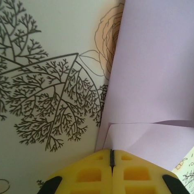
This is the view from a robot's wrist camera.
If I wanted my jaws lined up with the sheet near (169, 74), how far would I slide sideways (centimeters)? Digits only. Count right as positive. +3.8
If the gripper moves 5 centimetres in the direction it points, is it still short of the sheet near (169, 74), or not? (Y/N) N
Which way, up or down in the wrist camera picture, should the jaws move so they point straight at the sheet near (169, 74)? up
